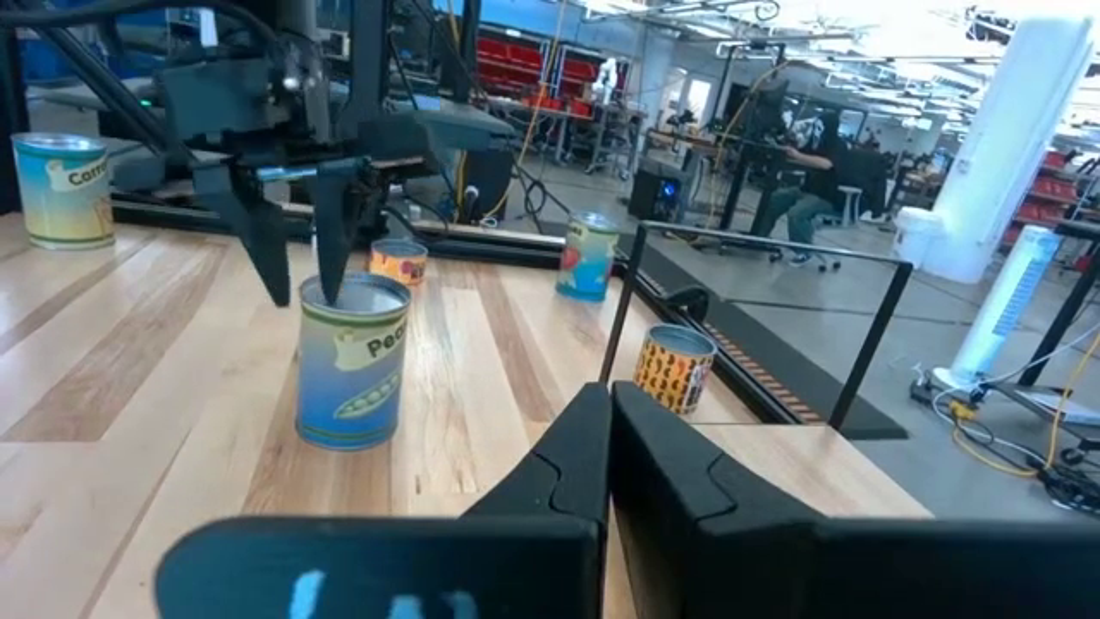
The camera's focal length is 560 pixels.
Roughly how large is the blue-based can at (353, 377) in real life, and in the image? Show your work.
Actual size: about 11.4 cm
Endpoints: (352, 449), (355, 272)
Apparent size = sqrt((355 - 352)^2 + (449 - 272)^2) = 177 px
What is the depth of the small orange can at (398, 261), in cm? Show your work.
Actual size: about 6.2 cm
Endpoints: (370, 256), (426, 266)
Apparent size = sqrt((426 - 370)^2 + (266 - 256)^2) = 57 px
Distance from the camera = focal length * actual size / apparent size = 560 * 6.2 / 57 = 60.9 cm
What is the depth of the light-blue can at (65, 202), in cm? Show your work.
Actual size: about 10.8 cm
Endpoints: (58, 134), (70, 247)
Apparent size = sqrt((70 - 58)^2 + (247 - 134)^2) = 114 px
Distance from the camera = focal length * actual size / apparent size = 560 * 10.8 / 114 = 53.1 cm
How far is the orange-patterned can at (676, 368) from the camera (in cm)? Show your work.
Actual size: about 6.1 cm
Endpoints: (639, 356), (706, 379)
Apparent size = sqrt((706 - 639)^2 + (379 - 356)^2) = 71 px
Distance from the camera = focal length * actual size / apparent size = 560 * 6.1 / 71 = 48.1 cm
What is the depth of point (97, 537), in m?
0.26
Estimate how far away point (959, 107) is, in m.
4.09
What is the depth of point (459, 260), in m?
0.75
